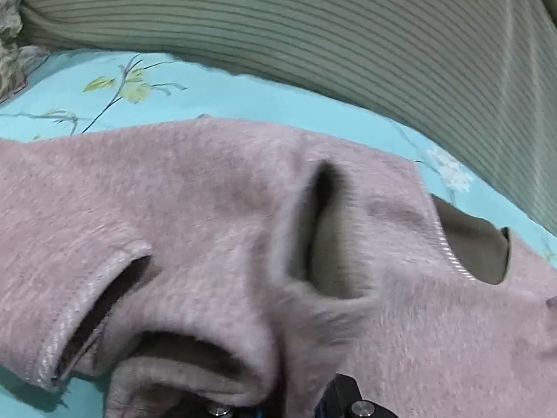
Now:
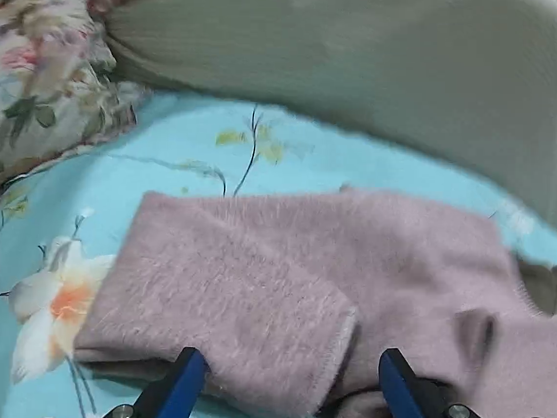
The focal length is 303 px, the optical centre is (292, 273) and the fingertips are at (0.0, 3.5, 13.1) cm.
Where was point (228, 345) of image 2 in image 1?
out of view
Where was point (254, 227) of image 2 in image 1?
[81, 165]
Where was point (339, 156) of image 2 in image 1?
[214, 93]
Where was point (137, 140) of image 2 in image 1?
[19, 98]
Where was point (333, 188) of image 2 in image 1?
[191, 121]
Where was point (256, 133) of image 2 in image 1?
[126, 77]
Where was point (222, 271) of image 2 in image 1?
[12, 205]
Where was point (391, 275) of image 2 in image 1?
[219, 207]
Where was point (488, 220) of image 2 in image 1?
[408, 162]
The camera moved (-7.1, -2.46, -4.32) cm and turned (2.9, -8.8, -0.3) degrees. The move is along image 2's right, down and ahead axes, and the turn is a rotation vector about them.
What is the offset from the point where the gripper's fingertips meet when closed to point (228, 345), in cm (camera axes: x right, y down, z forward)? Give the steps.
Same point in image 1: out of view, so can't triangulate
Depth by eye ≈ 12.4 cm
Right of the camera ≈ -2.7 cm
Down from the camera ≈ 3.1 cm
Offset = (right, down, depth) - fingertips = (-2.7, 3.1, 12.4) - (0.0, 3.5, 13.1) = (-2.7, -0.4, -0.7) cm
Between the fingers? maybe
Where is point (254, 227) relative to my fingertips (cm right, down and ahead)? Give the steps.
Same point in image 1: (81, 165)
Lens distortion: too large to triangulate
Depth by eye ≈ 19.6 cm
Right of the camera = (x - centre x) · depth / focal length = (254 - 292) · 19.6 / 303 = -2.5 cm
Down from the camera = (y - centre y) · depth / focal length = (227 - 273) · 19.6 / 303 = -3.0 cm
Offset = (right, down, depth) - fingertips = (-2.5, -3.0, 19.6) - (0.0, 3.5, 13.1) = (-2.5, -6.5, 6.5) cm
Between the fingers? no
